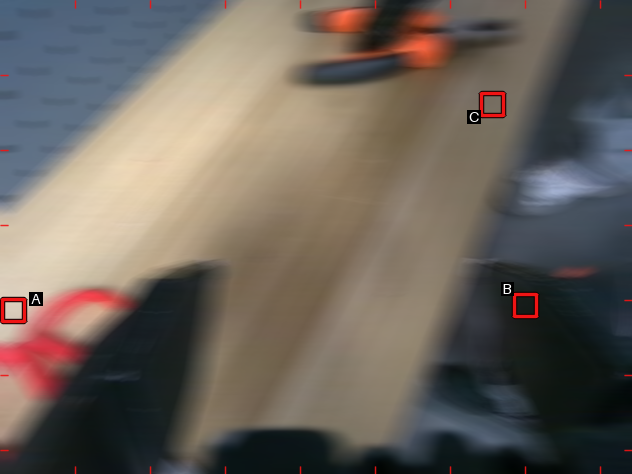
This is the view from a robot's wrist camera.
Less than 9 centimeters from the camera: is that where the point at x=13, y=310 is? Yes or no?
No.

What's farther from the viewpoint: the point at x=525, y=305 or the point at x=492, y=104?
The point at x=492, y=104.

